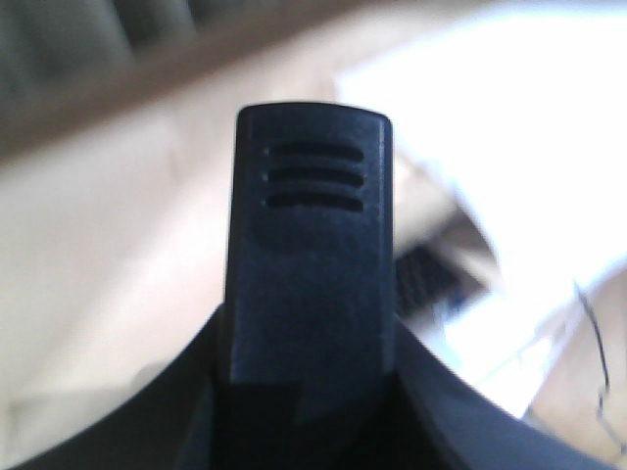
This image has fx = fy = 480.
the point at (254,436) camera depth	0.08 m.
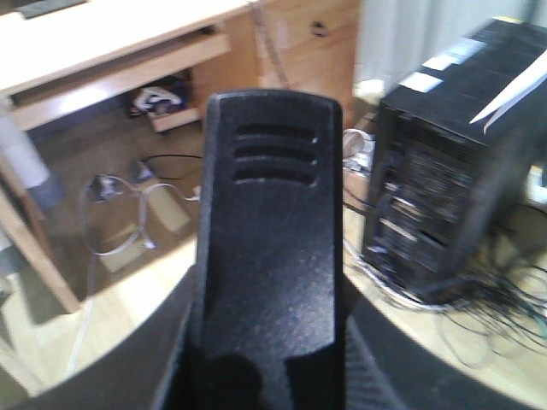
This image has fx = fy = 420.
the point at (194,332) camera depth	0.10 m.
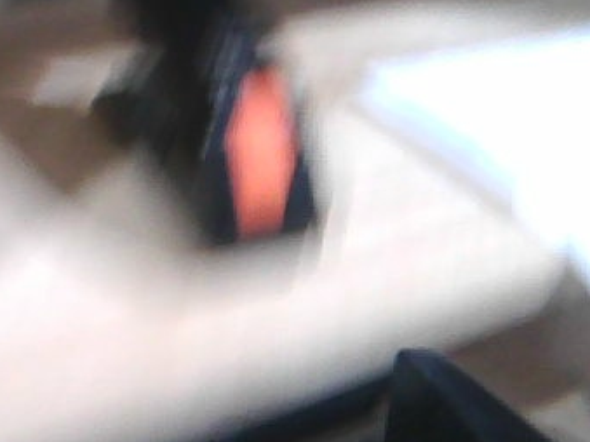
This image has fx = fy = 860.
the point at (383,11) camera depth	0.49 m.
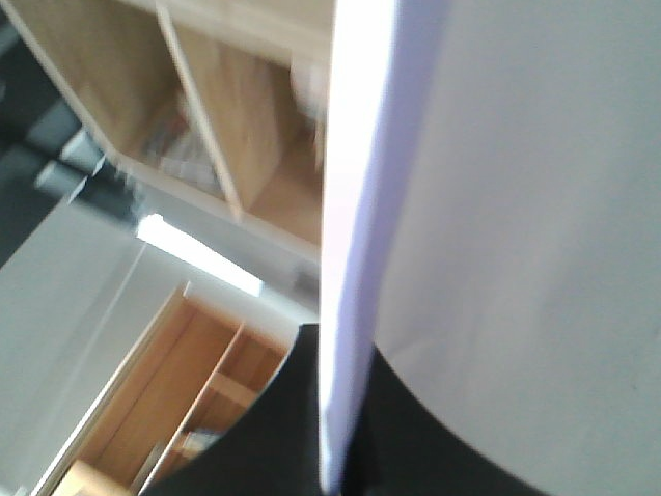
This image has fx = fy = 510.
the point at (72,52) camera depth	0.90 m.
